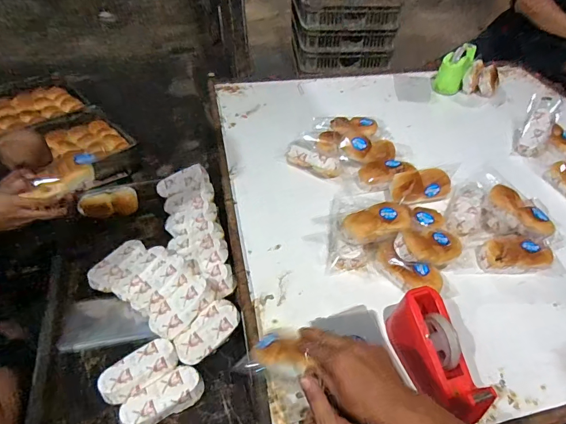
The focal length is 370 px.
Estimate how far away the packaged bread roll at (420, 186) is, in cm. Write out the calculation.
Edges: (389, 190), (451, 182)
True size ≈ 14.8 cm
Size in pixels = sqrt((451 - 389)^2 + (190 - 182)^2) = 63 px
Distance from the camera = focal length * true size / size in pixels = 370 * 14.8 / 63 = 86.9 cm
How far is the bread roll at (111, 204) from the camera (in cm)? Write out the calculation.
Edges: (77, 206), (138, 199)
True size ≈ 16.7 cm
Size in pixels = sqrt((138 - 77)^2 + (206 - 199)^2) = 61 px
Distance from the camera = focal length * true size / size in pixels = 370 * 16.7 / 61 = 101.3 cm
